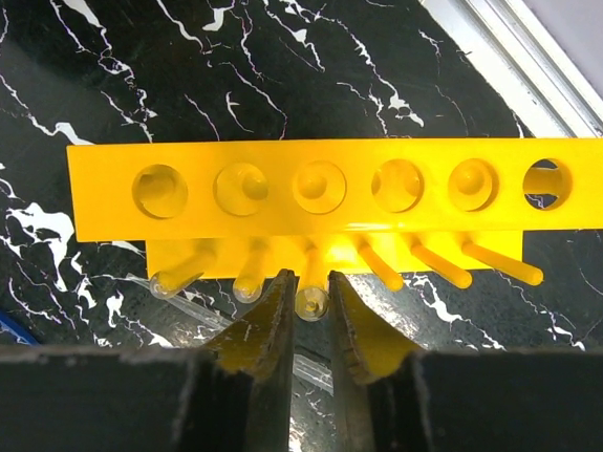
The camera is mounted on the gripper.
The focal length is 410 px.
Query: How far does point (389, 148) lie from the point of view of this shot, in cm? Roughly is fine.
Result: Roughly 16 cm.
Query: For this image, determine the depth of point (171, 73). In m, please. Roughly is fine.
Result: About 0.25 m from the camera.
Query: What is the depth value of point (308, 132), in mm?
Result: Its depth is about 252 mm.
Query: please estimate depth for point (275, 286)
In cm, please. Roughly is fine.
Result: I'd say 13 cm.
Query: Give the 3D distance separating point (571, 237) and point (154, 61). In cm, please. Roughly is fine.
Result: Roughly 29 cm in a straight line.
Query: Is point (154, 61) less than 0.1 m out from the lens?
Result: no
